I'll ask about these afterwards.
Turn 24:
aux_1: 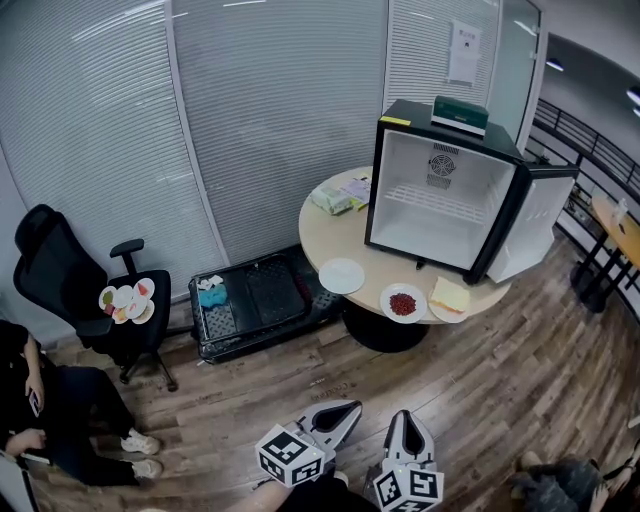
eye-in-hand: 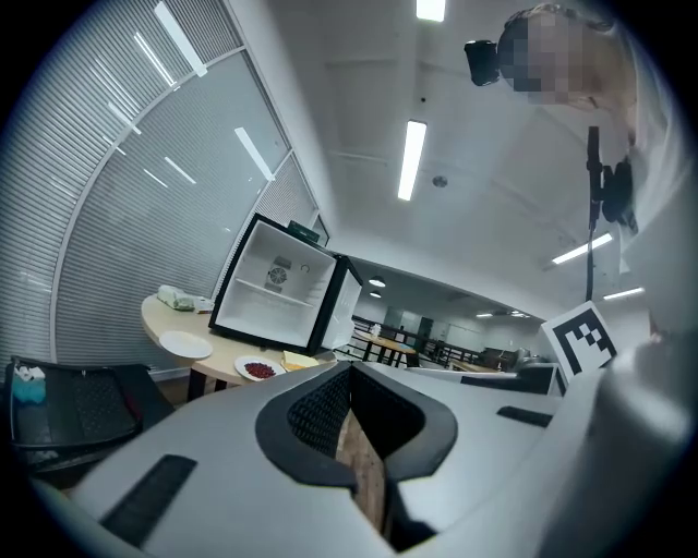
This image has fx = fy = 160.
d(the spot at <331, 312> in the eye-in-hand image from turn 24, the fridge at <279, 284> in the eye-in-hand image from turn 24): 32.0 cm
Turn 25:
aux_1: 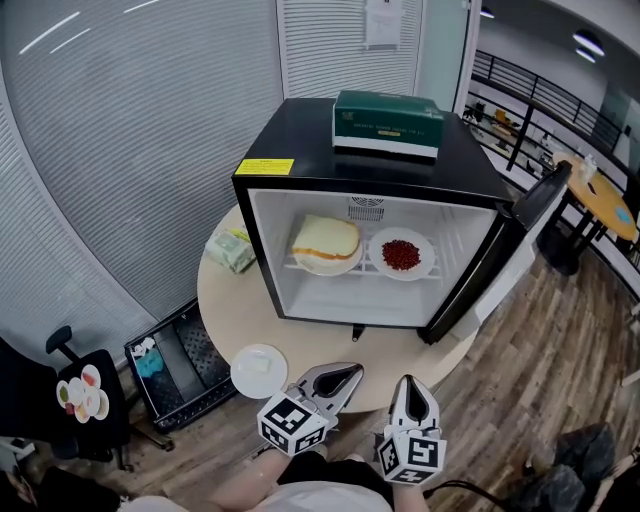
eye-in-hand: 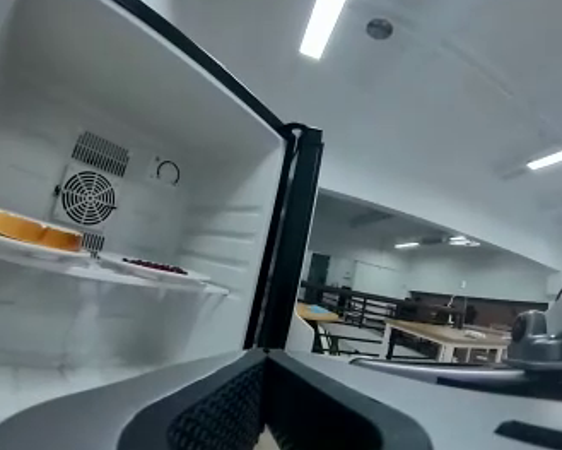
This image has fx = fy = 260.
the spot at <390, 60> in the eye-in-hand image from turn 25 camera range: 254.9 cm
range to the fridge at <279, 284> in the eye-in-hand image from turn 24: 81.5 cm
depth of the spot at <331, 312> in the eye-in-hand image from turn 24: 71.1 cm
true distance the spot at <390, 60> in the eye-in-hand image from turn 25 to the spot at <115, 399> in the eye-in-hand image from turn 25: 339.8 cm
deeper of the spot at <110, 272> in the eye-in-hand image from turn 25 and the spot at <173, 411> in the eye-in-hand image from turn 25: The spot at <110, 272> in the eye-in-hand image from turn 25
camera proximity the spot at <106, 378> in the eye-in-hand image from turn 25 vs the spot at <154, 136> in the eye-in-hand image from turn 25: The spot at <106, 378> in the eye-in-hand image from turn 25
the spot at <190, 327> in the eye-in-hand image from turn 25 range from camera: 38.4 cm
